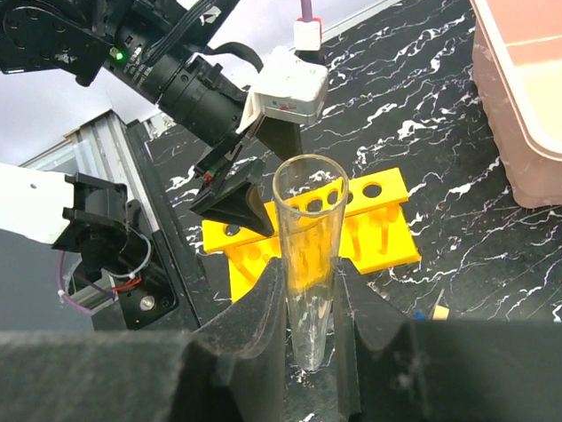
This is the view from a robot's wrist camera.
The distance between the lens and point 223,219 is 37.0 centimeters.
Relative to the camera, point 208,197 sits at a depth of 33.5 centimeters.
Comparing point 73,218 and point 388,378, the smaller distance from the camera belongs to point 388,378.
The depth gap between point 273,63 and the farther point 488,147 is 22.9 centimeters.
In this image, the depth of point 442,358 is roughly 3.1 centimeters.
Point 442,358 lies at a distance from point 223,219 of about 34.5 centimeters.
Going straight from point 388,378 to point 273,63 covers 25.7 centimeters.
